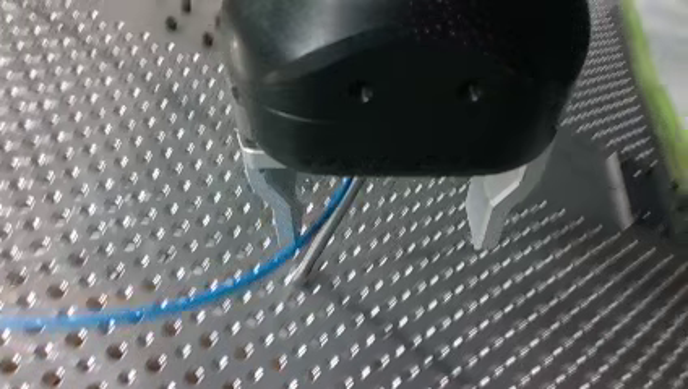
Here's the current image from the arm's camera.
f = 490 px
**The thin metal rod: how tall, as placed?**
~3.5 in

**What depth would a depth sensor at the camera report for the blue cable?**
~10.4 in

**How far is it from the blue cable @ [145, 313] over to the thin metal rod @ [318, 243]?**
~3.9 in

